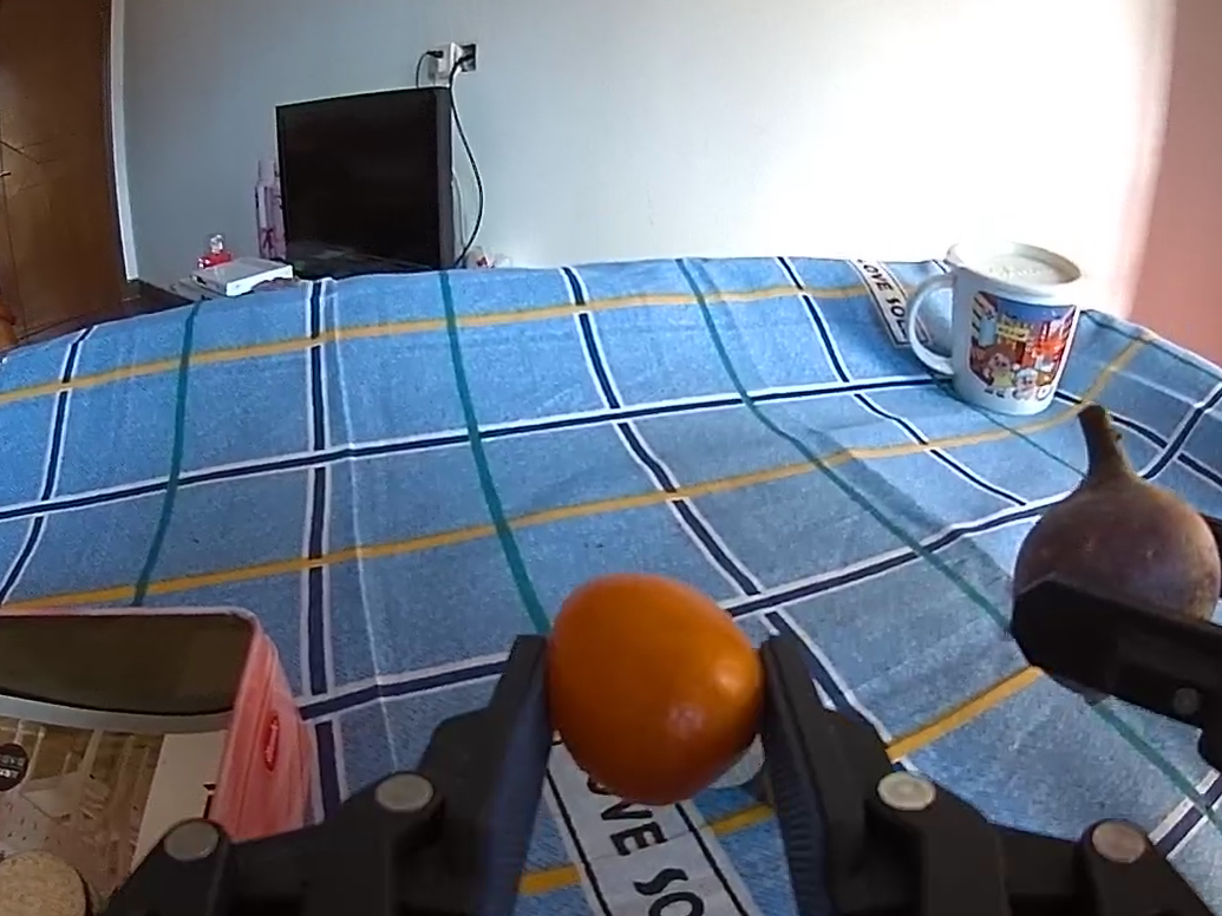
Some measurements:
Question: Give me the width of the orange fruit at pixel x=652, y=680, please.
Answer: about 1.4 inches

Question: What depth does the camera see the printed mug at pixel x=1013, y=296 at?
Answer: about 15.4 inches

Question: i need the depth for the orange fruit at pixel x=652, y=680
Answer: about 4.0 inches

